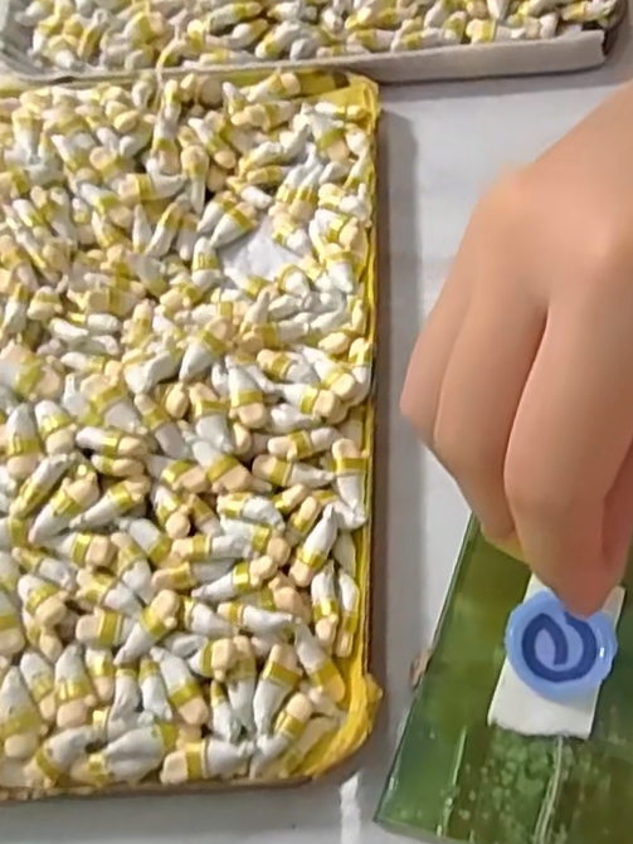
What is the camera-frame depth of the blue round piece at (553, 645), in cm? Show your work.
Opposite edges: (549, 590), (549, 699)
True span across the view: about 2.8 cm
Span in pixels = 699 - 590 = 109 px
Focal length: about 790 px
Depth = focal length * true span / span in pixels = 790 * 2.8 / 109 = 20.3 cm
